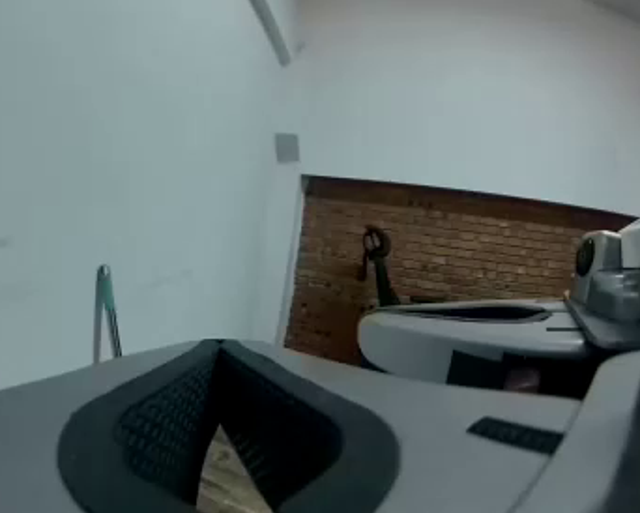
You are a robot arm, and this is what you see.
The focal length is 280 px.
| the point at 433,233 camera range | 2.1 m |
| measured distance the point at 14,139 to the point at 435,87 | 2.2 m |
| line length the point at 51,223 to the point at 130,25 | 0.5 m |
